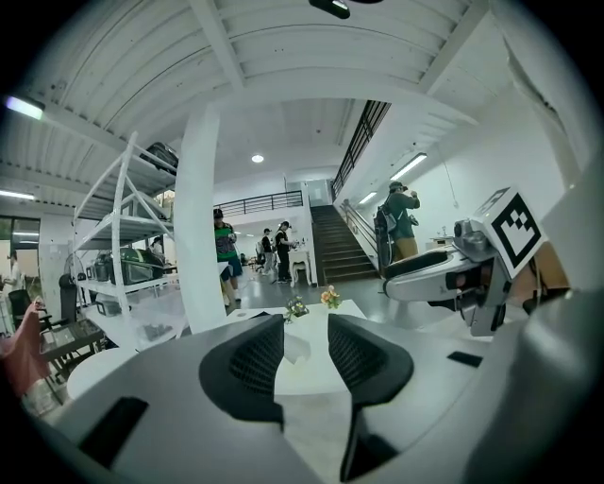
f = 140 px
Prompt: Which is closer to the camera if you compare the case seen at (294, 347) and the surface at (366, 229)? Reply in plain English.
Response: Going with the case seen at (294, 347).

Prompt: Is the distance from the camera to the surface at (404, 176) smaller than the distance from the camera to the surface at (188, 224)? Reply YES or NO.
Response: NO.

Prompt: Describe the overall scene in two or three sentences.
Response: A wide fisheye view shows a bright, white-walled indoor space with a staircase leading to a railed upper level. Several people stand in the background, with a metal shelving unit on the left and a robotic device bearing a black-and-white square marker on the right. Two dark gripper fingers extend into the foreground above a white surface with small flowers near its far end.

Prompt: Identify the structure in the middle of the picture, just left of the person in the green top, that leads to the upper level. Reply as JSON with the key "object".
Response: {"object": "staircase"}

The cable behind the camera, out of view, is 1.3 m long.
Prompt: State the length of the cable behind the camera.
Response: 1.3 m

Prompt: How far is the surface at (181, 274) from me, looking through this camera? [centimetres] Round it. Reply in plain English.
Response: Around 86 cm.

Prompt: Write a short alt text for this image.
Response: Fisheye view past a gripper's dark fingers into a white workspace with people, shelves and a staircase.

